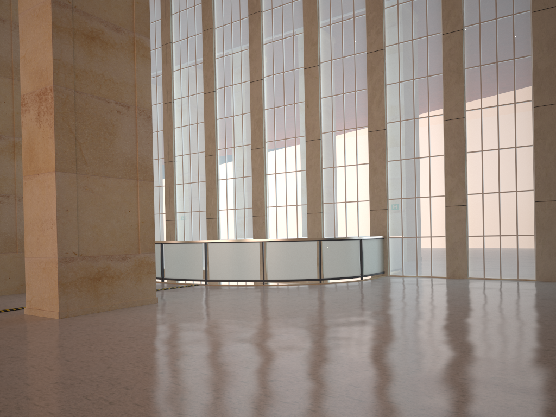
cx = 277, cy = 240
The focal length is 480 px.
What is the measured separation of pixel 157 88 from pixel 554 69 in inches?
836

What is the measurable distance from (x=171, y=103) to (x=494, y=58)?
17.7m

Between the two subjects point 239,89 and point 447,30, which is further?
point 239,89

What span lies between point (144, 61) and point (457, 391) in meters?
12.2

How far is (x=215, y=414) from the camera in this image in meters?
5.06

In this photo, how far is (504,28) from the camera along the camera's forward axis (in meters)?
18.4

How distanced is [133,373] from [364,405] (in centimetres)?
330

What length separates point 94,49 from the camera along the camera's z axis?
12.4 metres

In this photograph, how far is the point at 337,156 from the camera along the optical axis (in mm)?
22525

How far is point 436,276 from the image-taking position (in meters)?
20.1

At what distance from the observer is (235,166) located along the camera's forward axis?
25987 mm

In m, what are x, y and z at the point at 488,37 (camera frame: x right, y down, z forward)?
(8.21, -7.92, 18.76)

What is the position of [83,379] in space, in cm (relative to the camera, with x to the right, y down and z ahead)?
(-260, 187, 645)

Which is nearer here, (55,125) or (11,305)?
(55,125)

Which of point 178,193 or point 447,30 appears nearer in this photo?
point 447,30

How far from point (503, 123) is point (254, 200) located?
12139mm

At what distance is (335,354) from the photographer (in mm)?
7476

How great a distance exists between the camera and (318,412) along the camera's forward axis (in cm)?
504

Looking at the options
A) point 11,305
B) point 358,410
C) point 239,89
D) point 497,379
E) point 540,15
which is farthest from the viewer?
point 239,89

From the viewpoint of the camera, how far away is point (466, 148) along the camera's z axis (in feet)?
63.2

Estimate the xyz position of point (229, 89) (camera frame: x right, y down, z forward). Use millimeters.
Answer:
(-2642, -8164, 26127)

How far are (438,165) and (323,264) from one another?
6486 mm

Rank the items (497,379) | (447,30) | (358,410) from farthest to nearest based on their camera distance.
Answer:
(447,30), (497,379), (358,410)
